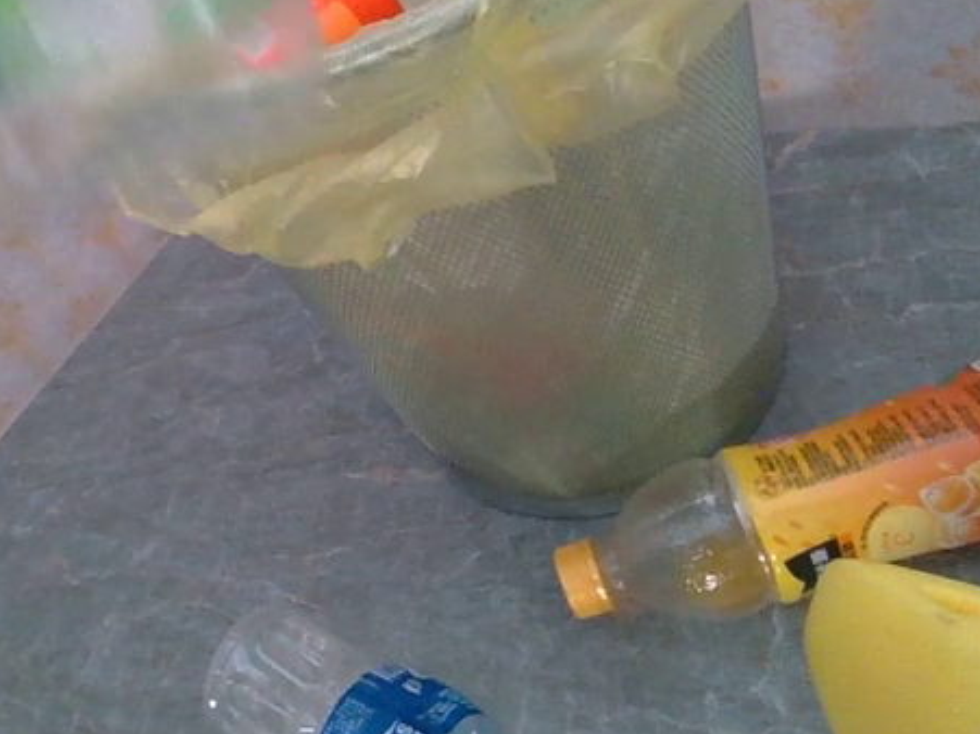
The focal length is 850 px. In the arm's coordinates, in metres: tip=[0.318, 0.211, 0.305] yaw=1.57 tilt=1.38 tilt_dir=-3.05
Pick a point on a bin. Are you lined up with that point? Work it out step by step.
Bin: at (594, 309)
Spot straight below the gripper: below the picture
Offset right in the picture ≈ 0.020 m
Offset up in the picture ≈ 0.190 m
Picture right, in the arm's axes = (cos(yaw), sin(yaw)) = (cos(1.57), sin(1.57)) = (0.001, 1.000)
Picture up, in the arm's axes = (-sin(yaw), cos(yaw)) = (-1.000, 0.001)
Move = offset right · picture right + offset up · picture up = 0.020 · (0.001, 1.000) + 0.190 · (-1.000, 0.001) = (-0.190, 0.020) m
Goal = tip + move = (0.318, 0.211) + (-0.190, 0.020) = (0.128, 0.231) m
Length of the move = √((-0.190)² + 0.020²) = 0.191 m
Lined up (within 0.02 m)? 0.191 ≥ 0.02, so no
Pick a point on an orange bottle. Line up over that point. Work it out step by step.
Orange bottle: at (855, 515)
Spot straight below the gripper: below the picture
Offset right in the picture ≈ 0.083 m
Offset up in the picture ≈ 0.142 m
Picture right, in the arm's axes = (cos(yaw), sin(yaw)) = (cos(1.57), sin(1.57)) = (0.001, 1.000)
Picture up, in the arm's axes = (-sin(yaw), cos(yaw)) = (-1.000, 0.001)
Move = offset right · picture right + offset up · picture up = 0.083 · (0.001, 1.000) + 0.142 · (-1.000, 0.001) = (-0.142, 0.083) m
Goal = tip + move = (0.318, 0.211) + (-0.142, 0.083) = (0.176, 0.294) m
Length of the move = √((-0.142)² + 0.083²) = 0.164 m
Lined up before moving (within 0.02 m)? 0.164 ≥ 0.02, so no
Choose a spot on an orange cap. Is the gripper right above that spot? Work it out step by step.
Orange cap: at (585, 580)
Spot straight below the gripper: below the picture
Offset right in the picture ≈ -0.022 m
Offset up in the picture ≈ 0.148 m
Picture right, in the arm's axes = (cos(yaw), sin(yaw)) = (cos(1.57), sin(1.57)) = (0.001, 1.000)
Picture up, in the arm's axes = (-sin(yaw), cos(yaw)) = (-1.000, 0.001)
Move = offset right · picture right + offset up · picture up = -0.022 · (0.001, 1.000) + 0.148 · (-1.000, 0.001) = (-0.148, -0.022) m
Goal = tip + move = (0.318, 0.211) + (-0.148, -0.022) = (0.170, 0.189) m
Length of the move = √((-0.148)² + (-0.022)²) = 0.150 m
Lined up (within 0.02 m)? 0.150 ≥ 0.02, so no
